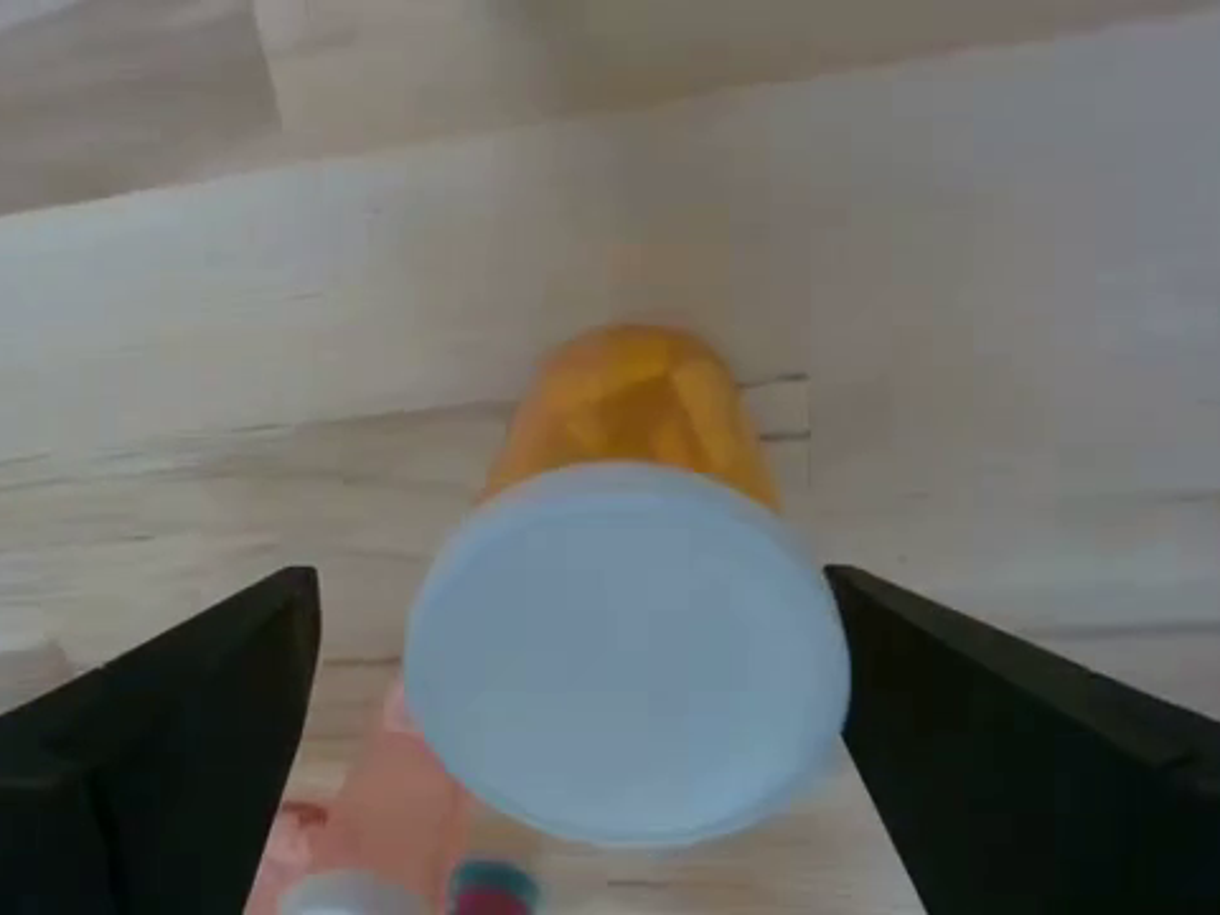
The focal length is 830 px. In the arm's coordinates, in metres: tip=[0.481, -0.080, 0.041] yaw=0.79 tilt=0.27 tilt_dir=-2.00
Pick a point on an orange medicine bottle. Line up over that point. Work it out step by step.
Orange medicine bottle: at (634, 405)
Going straight down, the gripper lands at: (575, 602)
Gap right in the picture ≈ 0.004 m
Gap up in the picture ≈ 0.020 m
Picture right, in the arm's axes = (cos(yaw), sin(yaw)) = (cos(0.79), sin(0.79)) = (0.704, 0.710)
Picture up, in the arm's axes = (-sin(yaw), cos(yaw)) = (-0.710, 0.704)
Move = gap right × picture right + gap up × picture up = 0.004 × (0.704, 0.710) + 0.020 × (-0.710, 0.704) = (-0.011, 0.017) m
Target = tip + move = (0.481, -0.080) + (-0.011, 0.017) = (0.470, -0.063) m
Distance to move = √((-0.011)² + 0.017²) = 0.02025 m
Lined up before the move (within 0.02 m)? 0.02025 ≥ 0.02, so no
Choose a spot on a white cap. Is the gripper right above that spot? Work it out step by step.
White cap: at (626, 646)
Going straight down, the gripper lands at: (575, 602)
Gap right in the picture ≈ 0.009 m
Gap up in the picture ≈ 0.016 m, after correcting for the viewing angle (in raw pixels, the point is below the landing spot)
Picture right, in the arm's axes = (cos(yaw), sin(yaw)) = (cos(0.79), sin(0.79)) = (0.704, 0.710)
Picture up, in the arm's axes = (-sin(yaw), cos(yaw)) = (-0.710, 0.704)
Move = gap right × picture right + gap up × picture up = 0.009 × (0.704, 0.710) + 0.016 × (-0.710, 0.704) = (-0.005, 0.018) m
Target = tip + move = (0.481, -0.080) + (-0.005, 0.018) = (0.476, -0.062) m
Distance to move = √((-0.005)² + 0.018²) = 0.019 m
Lined up (within 0.02 m)? 0.019 < 0.02, so yes
